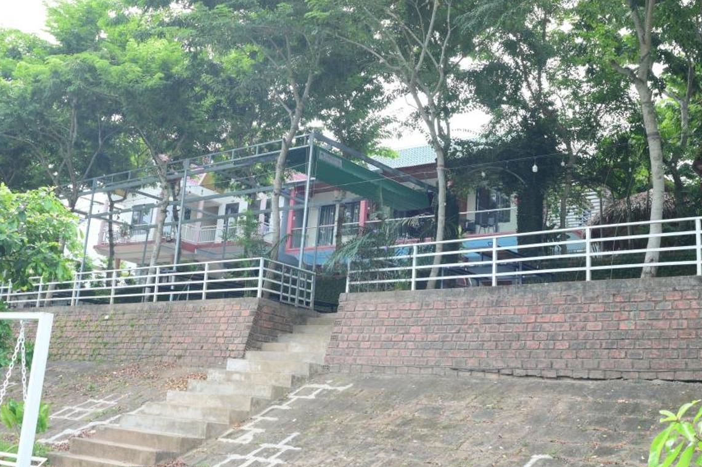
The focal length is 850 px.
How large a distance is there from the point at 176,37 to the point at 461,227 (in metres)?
8.91

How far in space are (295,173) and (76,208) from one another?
6.71 meters

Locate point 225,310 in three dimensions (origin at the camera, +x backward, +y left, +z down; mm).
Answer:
(-16308, 2391, 1451)

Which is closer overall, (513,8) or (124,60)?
(513,8)

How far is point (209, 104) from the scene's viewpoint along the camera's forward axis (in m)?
22.2

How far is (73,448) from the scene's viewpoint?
12.1 metres

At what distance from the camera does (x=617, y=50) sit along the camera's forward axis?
18321 mm

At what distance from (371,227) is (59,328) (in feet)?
25.3

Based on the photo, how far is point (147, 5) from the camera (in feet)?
68.0

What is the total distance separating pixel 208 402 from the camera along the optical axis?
1296cm

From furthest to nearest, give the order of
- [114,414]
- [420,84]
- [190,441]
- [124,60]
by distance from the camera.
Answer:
[124,60], [420,84], [114,414], [190,441]

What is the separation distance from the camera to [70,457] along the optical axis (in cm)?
1167

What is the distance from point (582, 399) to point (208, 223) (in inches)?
905

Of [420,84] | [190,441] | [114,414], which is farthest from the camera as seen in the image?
[420,84]

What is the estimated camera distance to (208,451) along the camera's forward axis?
37.4 ft

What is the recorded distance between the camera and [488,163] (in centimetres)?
2033

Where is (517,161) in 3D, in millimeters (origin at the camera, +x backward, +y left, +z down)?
(-20188, -3931, -1707)

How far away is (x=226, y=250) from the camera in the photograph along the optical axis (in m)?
28.4

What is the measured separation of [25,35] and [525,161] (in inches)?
580

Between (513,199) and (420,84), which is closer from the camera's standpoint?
(420,84)

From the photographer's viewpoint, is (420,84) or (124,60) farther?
(124,60)

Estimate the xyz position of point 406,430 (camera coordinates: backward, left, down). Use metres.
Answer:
(-10.75, -0.68, 2.41)

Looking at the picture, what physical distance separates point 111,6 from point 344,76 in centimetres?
707
